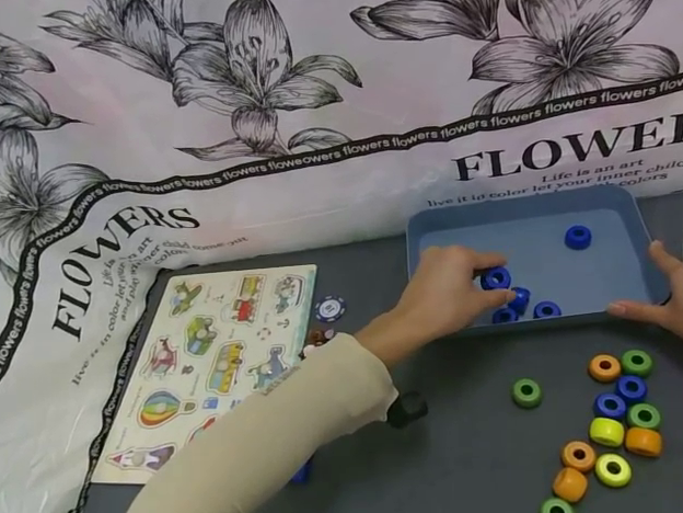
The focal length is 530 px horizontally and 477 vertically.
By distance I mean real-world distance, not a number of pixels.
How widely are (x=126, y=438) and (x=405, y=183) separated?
458 mm

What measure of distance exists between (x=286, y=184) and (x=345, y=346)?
0.871 ft

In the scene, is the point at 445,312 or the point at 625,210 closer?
the point at 445,312

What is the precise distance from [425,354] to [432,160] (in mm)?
243

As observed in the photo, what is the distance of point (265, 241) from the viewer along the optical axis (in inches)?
28.20

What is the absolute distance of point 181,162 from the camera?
601 mm

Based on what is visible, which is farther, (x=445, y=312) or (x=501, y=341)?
(x=501, y=341)

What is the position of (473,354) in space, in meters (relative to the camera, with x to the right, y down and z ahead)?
(0.146, 0.119, 0.575)

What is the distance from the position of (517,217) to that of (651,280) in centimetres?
18.3

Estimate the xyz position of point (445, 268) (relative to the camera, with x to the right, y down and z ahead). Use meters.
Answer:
(0.092, 0.012, 0.463)

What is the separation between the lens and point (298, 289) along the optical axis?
70.1cm

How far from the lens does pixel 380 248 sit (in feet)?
2.367

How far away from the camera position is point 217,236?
711mm

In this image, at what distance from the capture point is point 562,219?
2.156 feet

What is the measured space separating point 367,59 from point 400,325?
0.271 metres

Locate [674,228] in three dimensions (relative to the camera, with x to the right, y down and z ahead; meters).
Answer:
(0.392, -0.036, 0.592)

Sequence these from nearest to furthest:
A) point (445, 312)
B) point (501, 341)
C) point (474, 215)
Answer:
point (445, 312), point (501, 341), point (474, 215)

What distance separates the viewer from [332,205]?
2.109 ft

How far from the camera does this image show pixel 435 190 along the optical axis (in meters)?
0.628

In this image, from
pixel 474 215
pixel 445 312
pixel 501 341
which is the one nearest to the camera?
pixel 445 312

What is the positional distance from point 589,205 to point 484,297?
0.271m

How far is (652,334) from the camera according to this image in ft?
1.690
